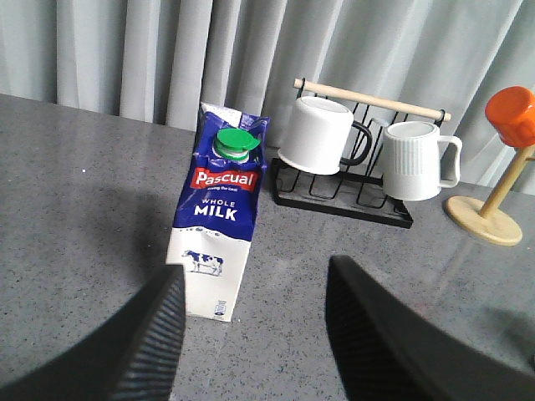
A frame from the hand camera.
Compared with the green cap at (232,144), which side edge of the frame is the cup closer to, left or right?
right
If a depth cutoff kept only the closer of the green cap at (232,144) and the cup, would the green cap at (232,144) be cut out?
no
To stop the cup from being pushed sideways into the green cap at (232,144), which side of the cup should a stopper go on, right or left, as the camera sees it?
left
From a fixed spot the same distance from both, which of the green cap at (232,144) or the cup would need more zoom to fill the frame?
the green cap
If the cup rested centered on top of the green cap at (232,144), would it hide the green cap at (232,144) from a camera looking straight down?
yes
